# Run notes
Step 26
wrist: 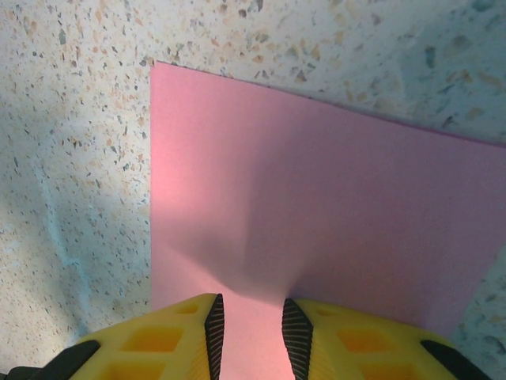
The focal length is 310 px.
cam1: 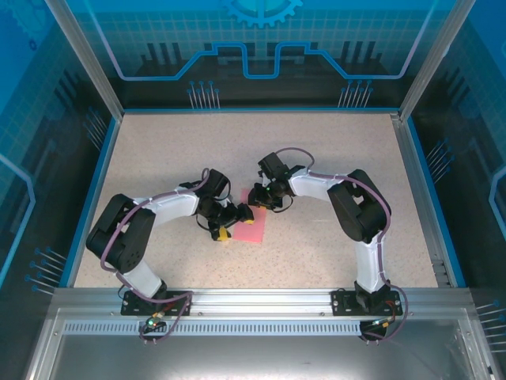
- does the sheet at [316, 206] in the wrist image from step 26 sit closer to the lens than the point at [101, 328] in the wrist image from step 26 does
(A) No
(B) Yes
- B
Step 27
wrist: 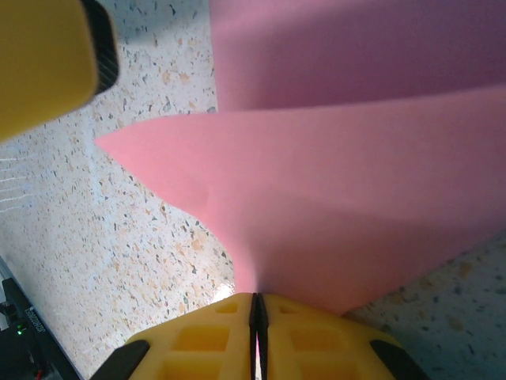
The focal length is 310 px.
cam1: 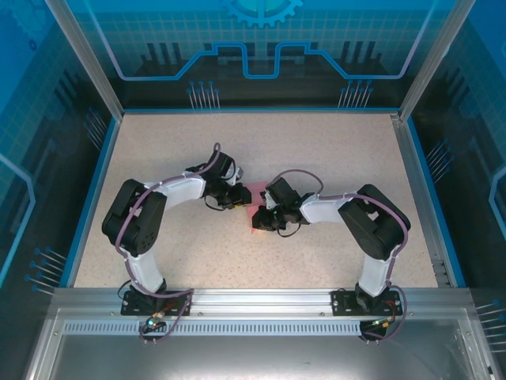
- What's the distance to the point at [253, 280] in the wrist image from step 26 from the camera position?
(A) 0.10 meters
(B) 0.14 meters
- A
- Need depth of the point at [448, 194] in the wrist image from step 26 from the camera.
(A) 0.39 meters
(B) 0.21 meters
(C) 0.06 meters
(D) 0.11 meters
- C
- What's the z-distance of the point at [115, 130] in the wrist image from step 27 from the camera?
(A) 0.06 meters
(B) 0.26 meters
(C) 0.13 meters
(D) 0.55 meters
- C
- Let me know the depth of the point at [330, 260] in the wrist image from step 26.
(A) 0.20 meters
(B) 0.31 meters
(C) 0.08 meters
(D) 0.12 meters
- C
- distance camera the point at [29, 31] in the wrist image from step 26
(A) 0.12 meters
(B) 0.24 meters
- A
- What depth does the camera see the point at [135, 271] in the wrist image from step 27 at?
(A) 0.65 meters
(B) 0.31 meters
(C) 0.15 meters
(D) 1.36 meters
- C
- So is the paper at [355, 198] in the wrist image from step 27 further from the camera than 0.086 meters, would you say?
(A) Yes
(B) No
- B
